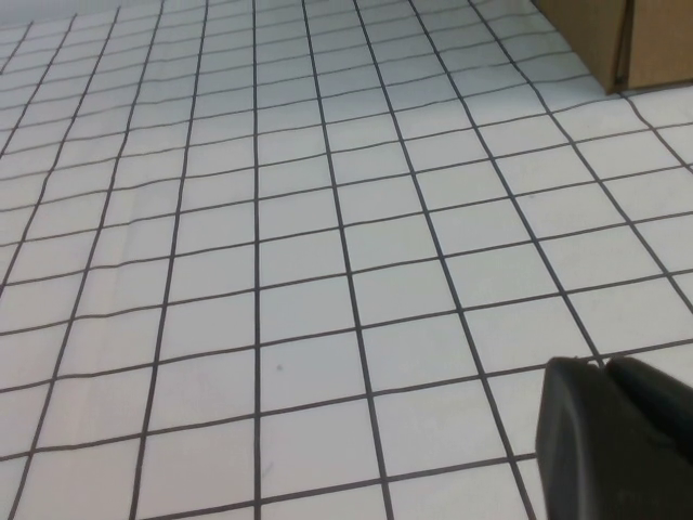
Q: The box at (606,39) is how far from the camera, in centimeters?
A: It's about 41.7cm away.
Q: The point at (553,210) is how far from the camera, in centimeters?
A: It's about 34.9cm away.
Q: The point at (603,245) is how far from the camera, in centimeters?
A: It's about 32.4cm away.
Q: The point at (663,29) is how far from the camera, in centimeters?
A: It's about 38.9cm away.
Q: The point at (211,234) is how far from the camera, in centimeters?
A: It's about 37.2cm away.
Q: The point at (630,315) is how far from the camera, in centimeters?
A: It's about 28.8cm away.
